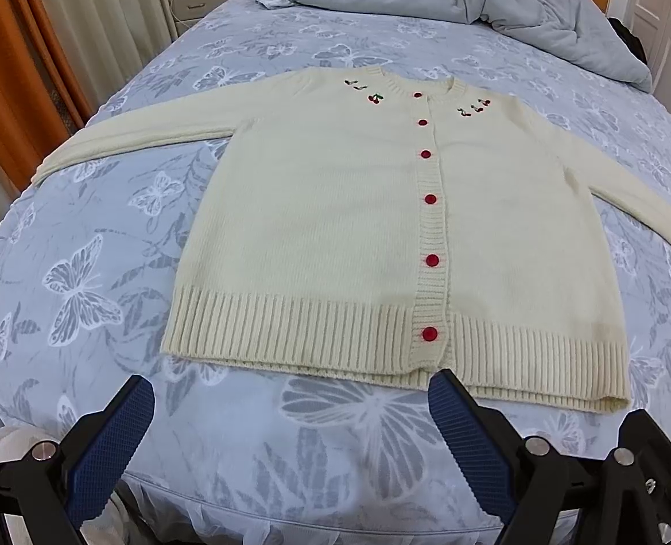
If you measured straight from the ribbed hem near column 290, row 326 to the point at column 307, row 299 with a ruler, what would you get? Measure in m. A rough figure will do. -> 0.03 meters
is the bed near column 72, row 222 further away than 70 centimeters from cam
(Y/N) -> N
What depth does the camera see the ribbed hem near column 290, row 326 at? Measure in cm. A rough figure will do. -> 29 centimeters
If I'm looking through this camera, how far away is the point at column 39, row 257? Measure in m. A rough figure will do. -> 0.33 meters
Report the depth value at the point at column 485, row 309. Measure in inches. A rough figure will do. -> 12 inches
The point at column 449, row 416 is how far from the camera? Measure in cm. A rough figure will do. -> 10 centimeters
